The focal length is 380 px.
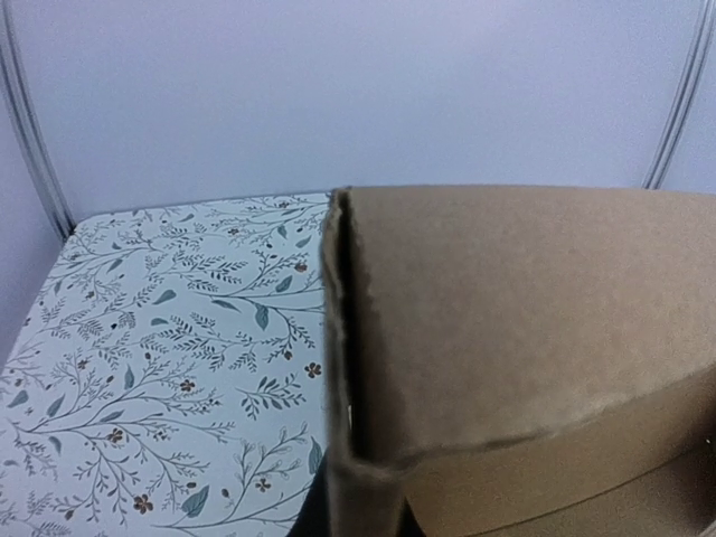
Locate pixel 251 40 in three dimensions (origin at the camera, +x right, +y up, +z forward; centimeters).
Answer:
(-13.8, 29.7, 43.8)

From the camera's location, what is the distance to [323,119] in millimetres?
530

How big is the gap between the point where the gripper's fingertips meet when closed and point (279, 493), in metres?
0.23

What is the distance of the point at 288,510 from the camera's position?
25.9cm

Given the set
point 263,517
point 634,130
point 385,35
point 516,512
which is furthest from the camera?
point 634,130

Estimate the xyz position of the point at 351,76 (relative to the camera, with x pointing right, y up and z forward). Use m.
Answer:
(-0.004, 0.262, 0.494)

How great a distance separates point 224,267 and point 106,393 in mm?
215

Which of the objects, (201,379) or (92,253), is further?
(92,253)

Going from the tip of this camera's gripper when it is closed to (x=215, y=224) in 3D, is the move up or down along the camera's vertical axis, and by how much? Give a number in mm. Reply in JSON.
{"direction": "up", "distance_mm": 110}

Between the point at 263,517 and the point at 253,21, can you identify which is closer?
the point at 263,517

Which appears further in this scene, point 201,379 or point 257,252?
point 257,252

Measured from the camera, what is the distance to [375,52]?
47.4 centimetres

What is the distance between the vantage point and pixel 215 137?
0.52 m

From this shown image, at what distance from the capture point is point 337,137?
55.2 centimetres

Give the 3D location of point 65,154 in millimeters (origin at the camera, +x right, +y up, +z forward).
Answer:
(-469, 175, 480)

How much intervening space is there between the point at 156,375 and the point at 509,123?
0.62 m

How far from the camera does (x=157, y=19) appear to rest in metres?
0.39

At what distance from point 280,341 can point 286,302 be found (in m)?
0.06

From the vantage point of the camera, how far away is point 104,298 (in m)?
0.42

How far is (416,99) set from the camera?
0.53 metres

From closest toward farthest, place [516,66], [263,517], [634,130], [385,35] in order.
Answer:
1. [263,517]
2. [385,35]
3. [516,66]
4. [634,130]

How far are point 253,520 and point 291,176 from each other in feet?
1.57

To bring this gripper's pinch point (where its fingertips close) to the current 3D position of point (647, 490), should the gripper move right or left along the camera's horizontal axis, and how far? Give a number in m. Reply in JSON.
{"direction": "right", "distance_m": 0.179}

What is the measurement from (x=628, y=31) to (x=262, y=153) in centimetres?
66.6

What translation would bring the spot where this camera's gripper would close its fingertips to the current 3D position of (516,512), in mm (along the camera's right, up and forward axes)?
(80, -72, 58)

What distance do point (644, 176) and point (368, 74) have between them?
0.66 meters

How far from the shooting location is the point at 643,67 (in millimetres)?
506
